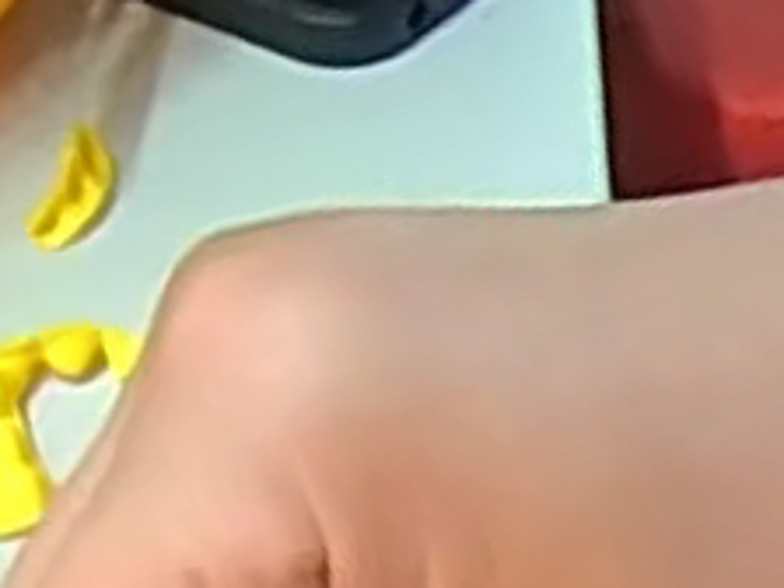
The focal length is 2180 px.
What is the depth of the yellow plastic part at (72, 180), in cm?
38.2
